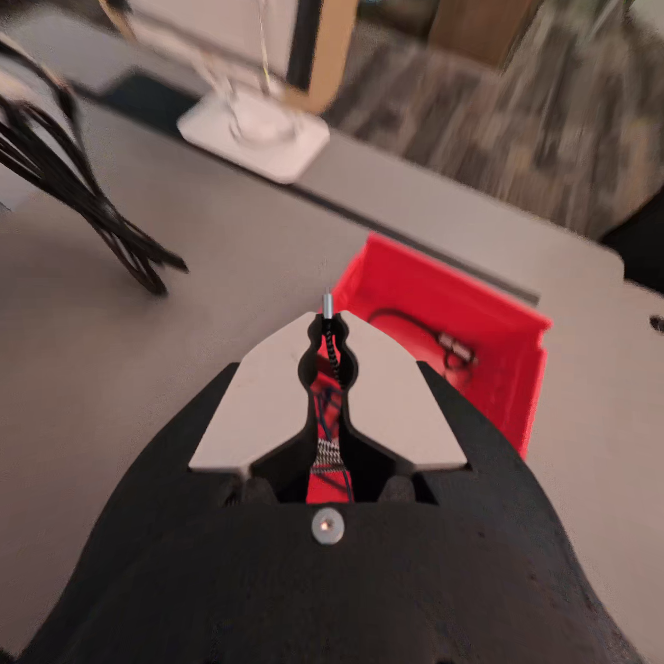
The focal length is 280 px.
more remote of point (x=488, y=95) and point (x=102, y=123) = point (x=488, y=95)
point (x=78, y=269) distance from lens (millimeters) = 366
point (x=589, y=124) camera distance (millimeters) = 1864
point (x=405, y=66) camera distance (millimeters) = 1938
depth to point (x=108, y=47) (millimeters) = 543
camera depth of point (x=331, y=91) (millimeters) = 319
